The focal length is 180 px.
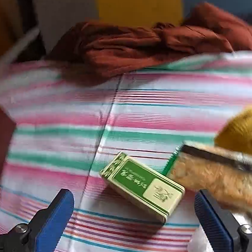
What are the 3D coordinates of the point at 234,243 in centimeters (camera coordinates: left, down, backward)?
(-4.7, 5.0, -5.7)

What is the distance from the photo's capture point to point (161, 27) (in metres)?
0.49

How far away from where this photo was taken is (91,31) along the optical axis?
11.81 inches

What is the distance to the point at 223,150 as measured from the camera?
0.16 meters

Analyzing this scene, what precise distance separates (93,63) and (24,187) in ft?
0.68

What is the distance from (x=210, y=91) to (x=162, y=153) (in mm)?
124

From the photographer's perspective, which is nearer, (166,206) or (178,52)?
(166,206)

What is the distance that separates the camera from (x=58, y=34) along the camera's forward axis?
863 millimetres

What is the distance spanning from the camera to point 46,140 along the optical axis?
0.805 feet

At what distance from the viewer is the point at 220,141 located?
6.91 inches

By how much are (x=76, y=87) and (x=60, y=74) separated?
3.00 inches

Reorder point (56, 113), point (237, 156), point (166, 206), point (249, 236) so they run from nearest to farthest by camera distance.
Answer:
point (249, 236) < point (166, 206) < point (237, 156) < point (56, 113)

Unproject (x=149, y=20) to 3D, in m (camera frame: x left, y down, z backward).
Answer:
(-0.101, -0.474, -0.723)

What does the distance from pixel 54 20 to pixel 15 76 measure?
1.877 ft

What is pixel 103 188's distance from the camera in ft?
0.61

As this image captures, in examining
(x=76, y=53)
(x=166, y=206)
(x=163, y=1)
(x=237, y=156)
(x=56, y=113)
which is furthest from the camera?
(x=163, y=1)

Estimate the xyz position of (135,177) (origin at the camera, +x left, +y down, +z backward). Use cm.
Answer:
(-0.8, 4.2, -14.7)

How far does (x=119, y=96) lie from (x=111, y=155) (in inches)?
3.94

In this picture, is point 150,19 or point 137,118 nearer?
point 137,118

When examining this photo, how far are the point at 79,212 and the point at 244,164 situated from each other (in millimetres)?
169

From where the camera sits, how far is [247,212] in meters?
0.12

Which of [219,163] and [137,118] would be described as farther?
[137,118]

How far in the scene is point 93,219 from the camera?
165mm
